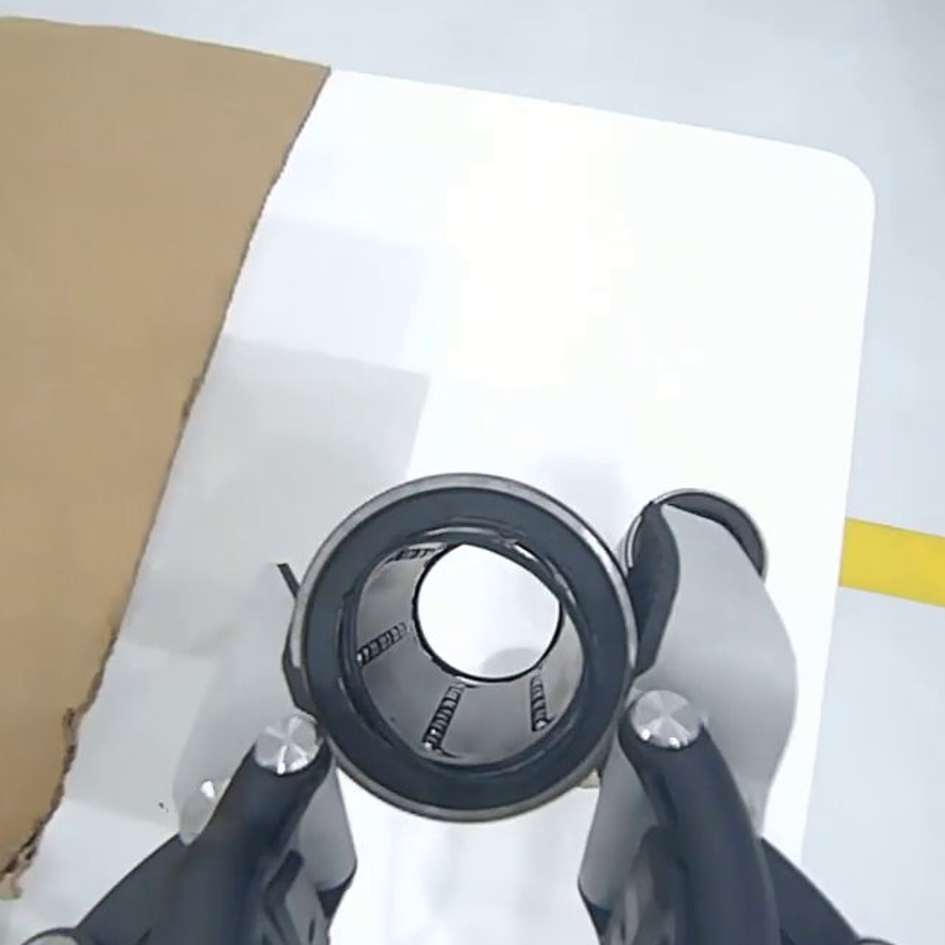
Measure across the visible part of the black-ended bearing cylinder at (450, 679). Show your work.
Actual size ≈ 5.0 cm
Edge pixels: (407, 809), (516, 482)
Size in pixels = sqrt((516 - 407)^2 + (809 - 482)^2) = 345 px
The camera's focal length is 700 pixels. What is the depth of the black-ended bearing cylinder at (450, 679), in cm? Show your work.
Distance = focal length * actual size / size in pixels = 700 * 5.0 / 345 = 10.1 cm
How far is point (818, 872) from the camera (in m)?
0.82
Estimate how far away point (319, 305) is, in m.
0.36
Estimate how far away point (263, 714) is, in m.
0.09
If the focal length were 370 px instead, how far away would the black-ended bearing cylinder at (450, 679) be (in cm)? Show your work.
Distance = focal length * actual size / size in pixels = 370 * 5.0 / 345 = 5.4 cm
